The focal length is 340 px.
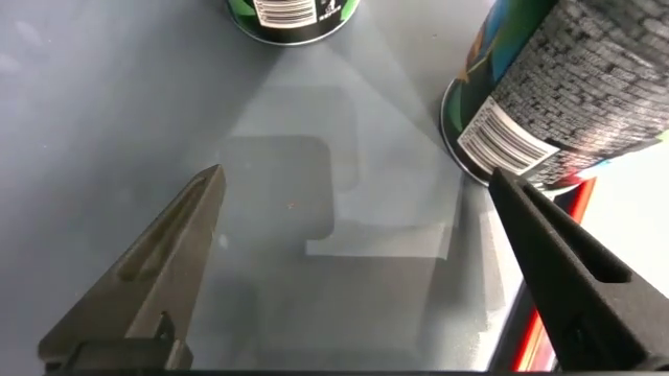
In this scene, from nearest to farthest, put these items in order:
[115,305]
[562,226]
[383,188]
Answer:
[115,305]
[562,226]
[383,188]

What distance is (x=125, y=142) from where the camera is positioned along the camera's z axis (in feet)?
0.53

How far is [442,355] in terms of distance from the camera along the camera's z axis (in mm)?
126

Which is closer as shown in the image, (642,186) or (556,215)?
(556,215)

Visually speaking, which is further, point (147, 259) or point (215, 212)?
point (215, 212)

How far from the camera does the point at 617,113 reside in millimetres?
78

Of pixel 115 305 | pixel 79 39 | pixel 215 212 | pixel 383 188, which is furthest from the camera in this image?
pixel 79 39

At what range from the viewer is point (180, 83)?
0.551 ft

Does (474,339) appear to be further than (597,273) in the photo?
Yes

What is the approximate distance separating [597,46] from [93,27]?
219 mm

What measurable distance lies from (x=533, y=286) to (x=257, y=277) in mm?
97

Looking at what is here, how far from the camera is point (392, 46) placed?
163mm

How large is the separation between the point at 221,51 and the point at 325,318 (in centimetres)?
13.5

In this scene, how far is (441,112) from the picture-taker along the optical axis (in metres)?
0.15

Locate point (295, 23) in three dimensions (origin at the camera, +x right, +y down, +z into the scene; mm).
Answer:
(-15, -74, 149)

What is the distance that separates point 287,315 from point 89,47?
0.17 m

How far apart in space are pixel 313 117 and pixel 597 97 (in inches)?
4.15

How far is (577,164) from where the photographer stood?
0.10 meters

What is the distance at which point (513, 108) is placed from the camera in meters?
0.10

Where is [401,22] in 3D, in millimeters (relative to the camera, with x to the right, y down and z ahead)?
(35, -84, 167)

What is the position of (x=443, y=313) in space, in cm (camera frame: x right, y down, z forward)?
(4.3, 4.5, 12.9)

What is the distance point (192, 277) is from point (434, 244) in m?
0.09

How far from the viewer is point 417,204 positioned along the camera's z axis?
0.466 ft
